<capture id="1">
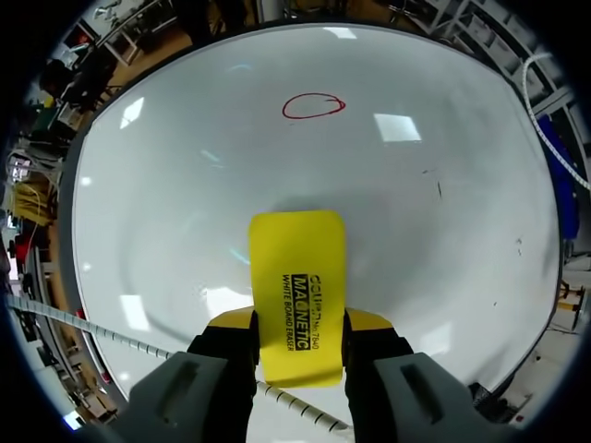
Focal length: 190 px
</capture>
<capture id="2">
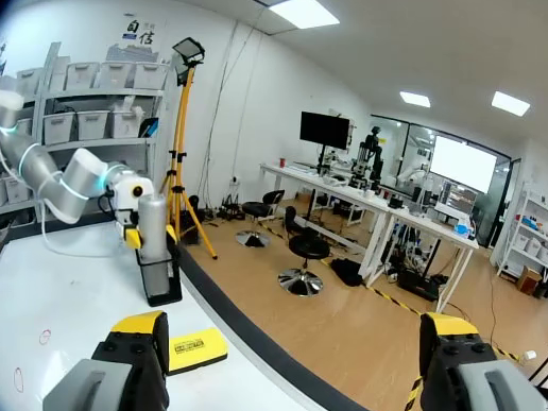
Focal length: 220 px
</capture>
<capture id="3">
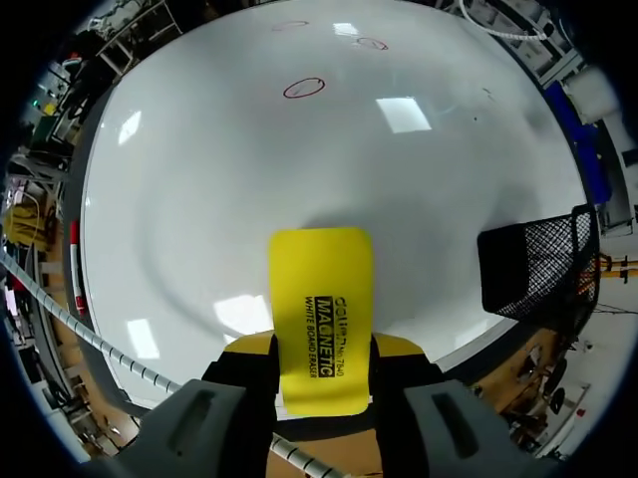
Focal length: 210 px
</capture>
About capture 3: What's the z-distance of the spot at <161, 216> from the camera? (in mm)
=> I'd estimate 143 millimeters.
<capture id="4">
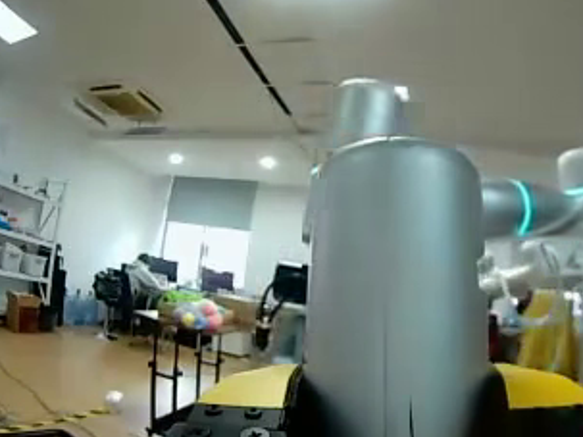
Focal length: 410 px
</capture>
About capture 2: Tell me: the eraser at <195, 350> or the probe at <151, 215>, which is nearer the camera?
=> I'd say the eraser.
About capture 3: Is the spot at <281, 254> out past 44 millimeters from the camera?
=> Yes
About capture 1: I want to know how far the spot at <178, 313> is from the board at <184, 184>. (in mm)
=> Best guess: 102 millimeters.
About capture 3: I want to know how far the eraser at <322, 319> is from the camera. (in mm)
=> I'd estimate 92 millimeters.
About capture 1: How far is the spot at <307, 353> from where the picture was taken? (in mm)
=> That's 84 millimeters.
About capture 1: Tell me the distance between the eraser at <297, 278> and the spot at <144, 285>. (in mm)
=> ~143 millimeters
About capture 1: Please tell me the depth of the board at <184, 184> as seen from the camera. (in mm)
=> It's 130 millimeters away.
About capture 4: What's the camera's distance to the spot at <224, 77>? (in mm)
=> Looks like 3340 millimeters.
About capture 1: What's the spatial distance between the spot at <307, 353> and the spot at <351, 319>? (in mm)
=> Roughly 29 millimeters.
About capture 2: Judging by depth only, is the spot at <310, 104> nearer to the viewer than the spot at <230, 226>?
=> No
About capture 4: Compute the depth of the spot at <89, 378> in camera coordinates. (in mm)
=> I'd estimate 2883 millimeters.
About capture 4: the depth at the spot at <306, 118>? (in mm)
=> Roughly 3938 millimeters from the viewpoint.
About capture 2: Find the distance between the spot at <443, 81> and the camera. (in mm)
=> That's 2288 millimeters.
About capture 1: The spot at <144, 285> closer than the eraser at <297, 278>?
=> No
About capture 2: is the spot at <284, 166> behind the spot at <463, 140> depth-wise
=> No
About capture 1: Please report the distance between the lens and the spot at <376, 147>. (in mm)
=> 127 millimeters, roughly.
